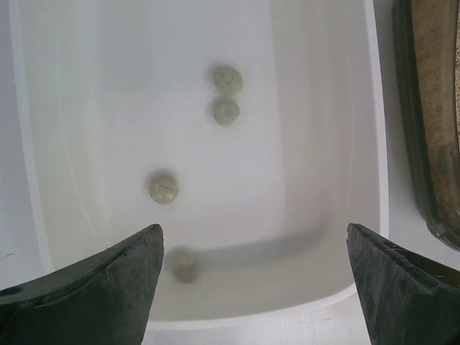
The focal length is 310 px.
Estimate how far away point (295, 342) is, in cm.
38.1
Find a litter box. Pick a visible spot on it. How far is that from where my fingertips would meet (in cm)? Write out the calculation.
Where the fingertips would meet: at (254, 232), depth ~ 14.9 cm
Litter box: at (116, 92), depth ~ 36.8 cm
Forward = object depth - fingertip depth = 36.8 - 14.9 = 21.9 cm
Right of the fingertips ~ -16.7 cm
Down from the fingertips ~ -13.9 cm
Distance = sqrt(forward**2 + right**2 + down**2) = sqrt(21.9**2 + (-16.7)**2 + (-13.9)**2) = 30.8 cm
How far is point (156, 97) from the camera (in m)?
0.370
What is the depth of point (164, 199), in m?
0.363
